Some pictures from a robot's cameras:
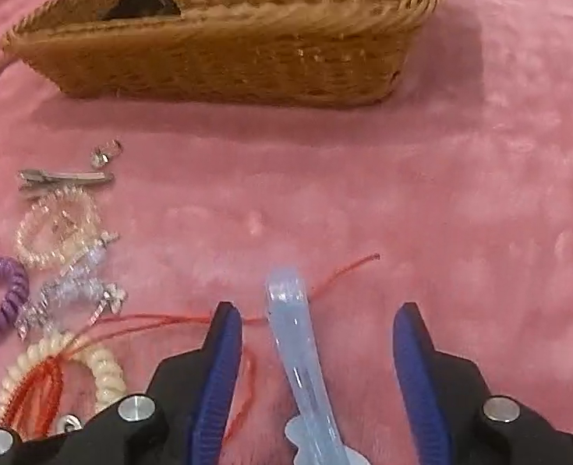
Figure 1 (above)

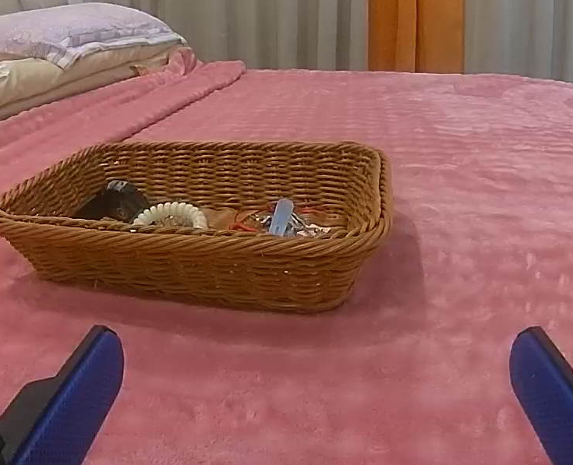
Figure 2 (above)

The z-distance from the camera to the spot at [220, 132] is 72.5 cm.
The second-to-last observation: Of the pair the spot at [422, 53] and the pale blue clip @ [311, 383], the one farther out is the spot at [422, 53].
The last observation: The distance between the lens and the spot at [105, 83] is 102.9 cm.
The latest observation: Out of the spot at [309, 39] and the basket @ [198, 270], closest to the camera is the basket @ [198, 270].
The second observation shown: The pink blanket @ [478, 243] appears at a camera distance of 35.9 cm.
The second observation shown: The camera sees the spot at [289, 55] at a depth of 199.5 cm.
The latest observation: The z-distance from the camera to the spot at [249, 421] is 21.3 cm.
